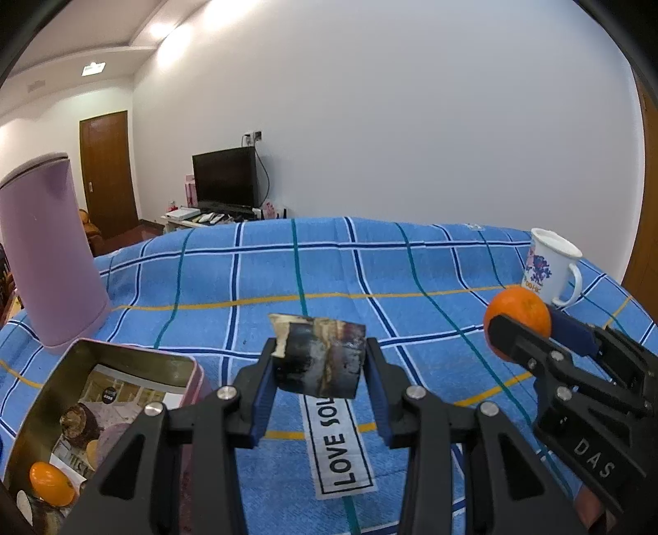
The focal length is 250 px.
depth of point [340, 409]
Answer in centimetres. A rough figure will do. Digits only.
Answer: 17
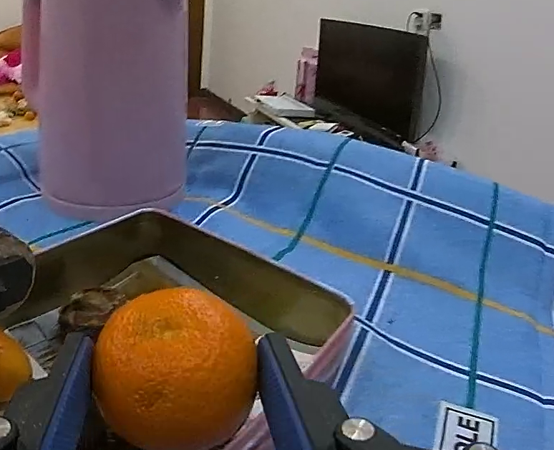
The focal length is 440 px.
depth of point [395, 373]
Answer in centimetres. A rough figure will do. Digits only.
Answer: 24
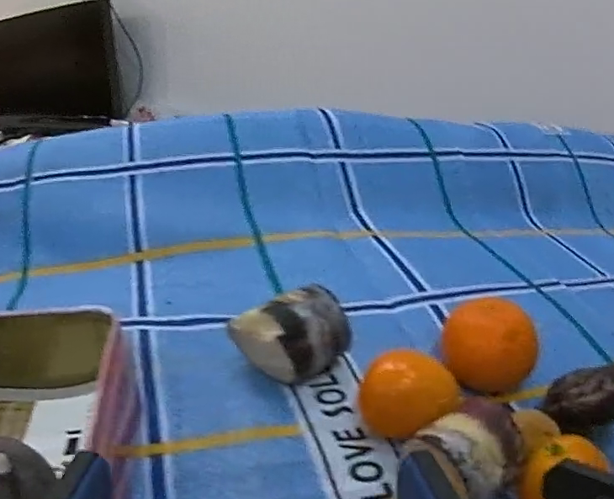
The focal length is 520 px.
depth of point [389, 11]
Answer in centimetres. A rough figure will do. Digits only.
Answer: 130
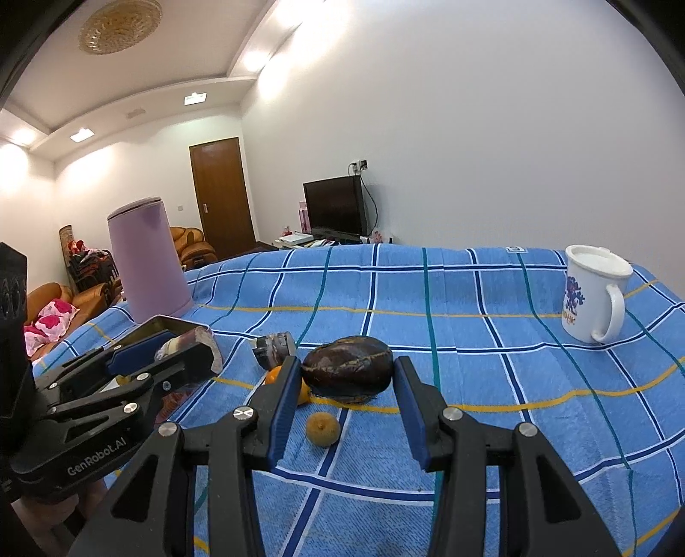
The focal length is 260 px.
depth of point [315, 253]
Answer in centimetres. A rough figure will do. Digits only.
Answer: 44
